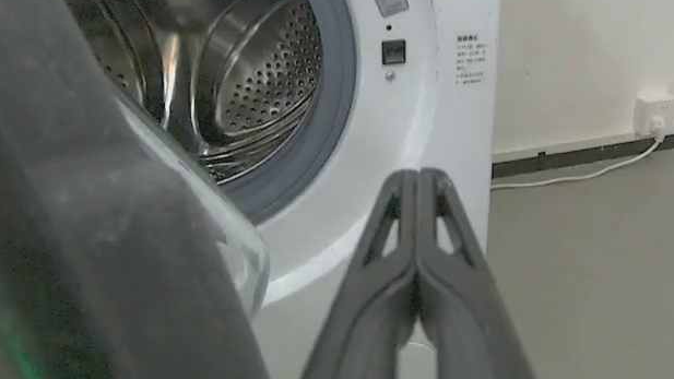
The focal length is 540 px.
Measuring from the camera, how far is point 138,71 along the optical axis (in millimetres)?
802

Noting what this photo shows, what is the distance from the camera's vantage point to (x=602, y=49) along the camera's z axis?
1065 mm

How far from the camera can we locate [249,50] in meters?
0.803

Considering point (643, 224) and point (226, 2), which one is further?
point (643, 224)

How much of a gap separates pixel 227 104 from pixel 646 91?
930 mm

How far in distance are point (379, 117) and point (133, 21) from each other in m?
0.441

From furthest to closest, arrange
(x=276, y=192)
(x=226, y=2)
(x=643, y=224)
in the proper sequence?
1. (x=643, y=224)
2. (x=226, y=2)
3. (x=276, y=192)

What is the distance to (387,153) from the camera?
0.518 m

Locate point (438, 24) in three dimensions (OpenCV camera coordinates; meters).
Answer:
(0.086, -0.143, 0.446)

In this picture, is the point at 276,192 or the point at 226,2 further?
the point at 226,2

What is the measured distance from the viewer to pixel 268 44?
798 mm

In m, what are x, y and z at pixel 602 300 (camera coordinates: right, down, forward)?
(0.432, 0.186, 0.829)

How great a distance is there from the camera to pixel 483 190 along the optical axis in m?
0.535

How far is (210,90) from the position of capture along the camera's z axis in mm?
825

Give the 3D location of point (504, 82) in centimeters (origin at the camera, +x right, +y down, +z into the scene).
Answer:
(34.4, -22.3, 106.5)

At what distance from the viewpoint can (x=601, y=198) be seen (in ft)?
3.516

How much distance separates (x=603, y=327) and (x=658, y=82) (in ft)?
2.179

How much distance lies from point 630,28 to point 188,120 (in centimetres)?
91.1

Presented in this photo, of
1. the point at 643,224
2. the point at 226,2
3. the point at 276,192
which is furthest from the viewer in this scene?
the point at 643,224

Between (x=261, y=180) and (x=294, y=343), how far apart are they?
0.183 metres

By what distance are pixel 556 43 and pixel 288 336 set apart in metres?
0.821

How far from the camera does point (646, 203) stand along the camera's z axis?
3.410ft

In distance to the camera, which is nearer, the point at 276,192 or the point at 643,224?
the point at 276,192
